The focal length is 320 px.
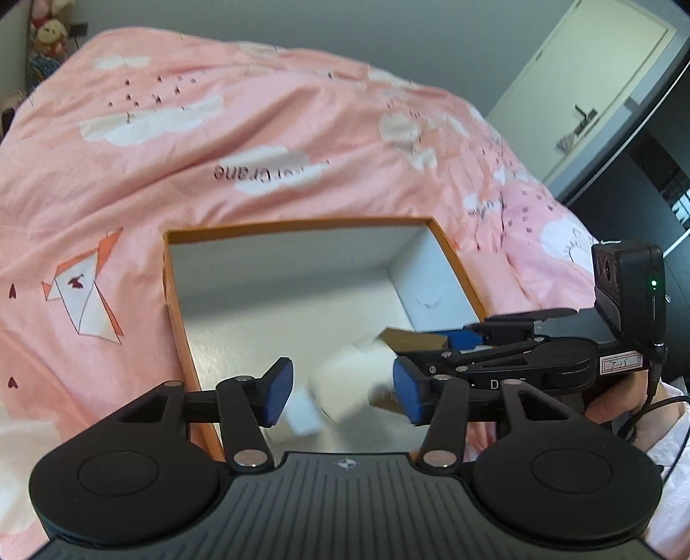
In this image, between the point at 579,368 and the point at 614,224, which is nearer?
the point at 579,368

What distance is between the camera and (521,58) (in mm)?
1749

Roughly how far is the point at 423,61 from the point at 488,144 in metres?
1.214

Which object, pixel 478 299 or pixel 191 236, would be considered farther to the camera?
pixel 478 299

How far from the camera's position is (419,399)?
109 mm

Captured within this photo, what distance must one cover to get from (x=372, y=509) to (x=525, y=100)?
2757 millimetres

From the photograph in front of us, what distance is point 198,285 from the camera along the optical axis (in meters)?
0.286

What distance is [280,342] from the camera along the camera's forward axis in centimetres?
33.1

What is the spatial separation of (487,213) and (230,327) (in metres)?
0.625

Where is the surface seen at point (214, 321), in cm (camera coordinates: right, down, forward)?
(-13.3, 3.4, 30.6)

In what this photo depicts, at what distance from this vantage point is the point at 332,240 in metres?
0.326

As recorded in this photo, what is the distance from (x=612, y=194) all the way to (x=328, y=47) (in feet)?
6.664

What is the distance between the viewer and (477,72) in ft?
6.089

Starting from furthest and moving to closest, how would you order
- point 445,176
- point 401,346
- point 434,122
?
point 434,122, point 445,176, point 401,346

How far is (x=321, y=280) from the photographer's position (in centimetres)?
39.4

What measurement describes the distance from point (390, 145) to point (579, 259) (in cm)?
40.4

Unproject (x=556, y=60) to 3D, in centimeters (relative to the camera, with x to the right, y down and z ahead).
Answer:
(158.2, -171.5, 155.8)

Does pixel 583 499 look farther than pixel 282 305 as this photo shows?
No

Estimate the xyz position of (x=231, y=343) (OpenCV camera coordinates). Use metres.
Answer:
(-0.114, 0.055, 0.304)

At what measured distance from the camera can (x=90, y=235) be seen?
257mm

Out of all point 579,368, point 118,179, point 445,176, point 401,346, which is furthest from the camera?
point 445,176

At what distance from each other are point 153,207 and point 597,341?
16.77 inches

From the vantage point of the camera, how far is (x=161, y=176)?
32.4 centimetres
